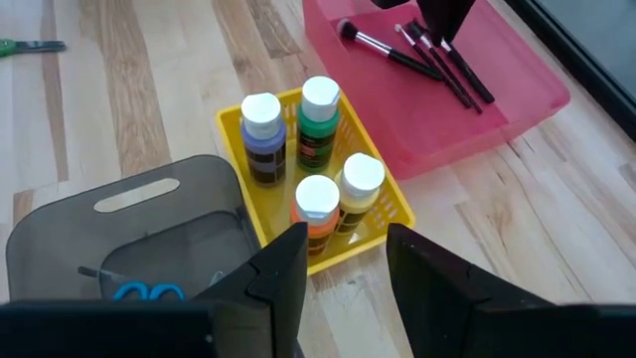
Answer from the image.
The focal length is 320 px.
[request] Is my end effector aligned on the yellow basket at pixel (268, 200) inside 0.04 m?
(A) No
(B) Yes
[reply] A
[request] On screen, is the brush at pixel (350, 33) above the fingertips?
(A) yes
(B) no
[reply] A
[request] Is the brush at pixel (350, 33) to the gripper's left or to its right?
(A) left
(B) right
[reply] B
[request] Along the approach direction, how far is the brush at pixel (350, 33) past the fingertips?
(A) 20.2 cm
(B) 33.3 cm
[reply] B
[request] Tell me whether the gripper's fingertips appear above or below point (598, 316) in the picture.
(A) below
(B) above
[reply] B
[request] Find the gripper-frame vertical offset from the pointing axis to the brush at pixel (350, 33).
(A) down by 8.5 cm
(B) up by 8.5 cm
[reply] B
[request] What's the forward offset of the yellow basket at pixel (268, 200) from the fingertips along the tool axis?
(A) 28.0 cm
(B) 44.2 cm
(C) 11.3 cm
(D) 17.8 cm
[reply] D
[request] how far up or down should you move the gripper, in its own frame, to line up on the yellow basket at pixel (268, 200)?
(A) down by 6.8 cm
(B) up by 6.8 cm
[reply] A
